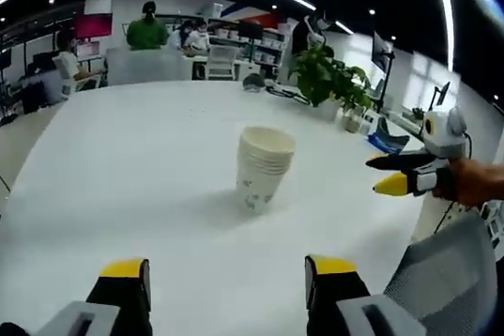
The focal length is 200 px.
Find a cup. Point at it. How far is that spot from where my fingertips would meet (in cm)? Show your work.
Where the fingertips would meet: pixel (221, 244), depth ≈ 12.4 cm
Cup: pixel (265, 153), depth ≈ 22.7 cm
Ahead = object depth - fingertip depth = 22.7 - 12.4 = 10.3 cm
Right of the fingertips ≈ 4.9 cm
Down from the fingertips ≈ -6.7 cm
Distance = √(ahead² + right² + down²) = √(10.3² + 4.9² + (-6.7)²) = 13.2 cm
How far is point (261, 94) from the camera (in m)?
0.984
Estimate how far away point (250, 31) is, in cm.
355.2
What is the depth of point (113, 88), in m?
0.838
